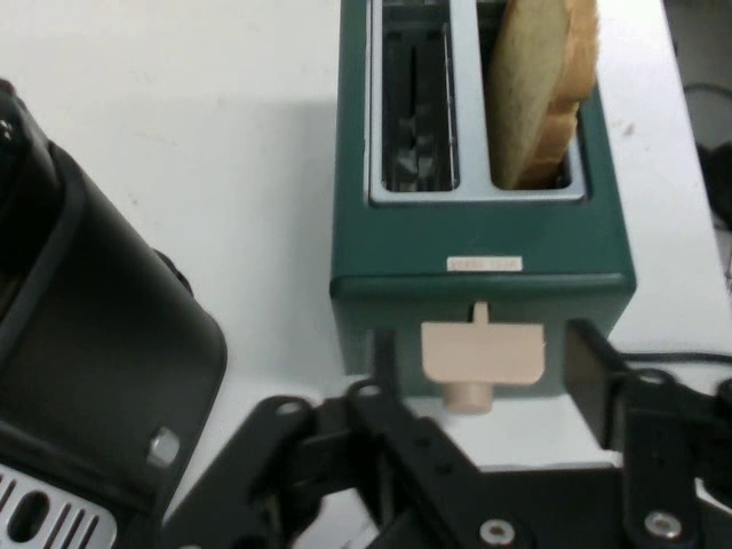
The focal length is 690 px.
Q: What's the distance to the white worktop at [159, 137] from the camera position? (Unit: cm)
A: 52.9 centimeters
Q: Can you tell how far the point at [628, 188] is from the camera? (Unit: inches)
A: 19.2 inches
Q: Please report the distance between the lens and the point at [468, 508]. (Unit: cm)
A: 9.9 centimeters
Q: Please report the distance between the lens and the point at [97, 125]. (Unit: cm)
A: 53.8 centimeters
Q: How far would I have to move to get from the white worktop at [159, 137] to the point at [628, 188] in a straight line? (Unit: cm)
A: 34.6 centimeters
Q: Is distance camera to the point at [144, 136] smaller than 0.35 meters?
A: No
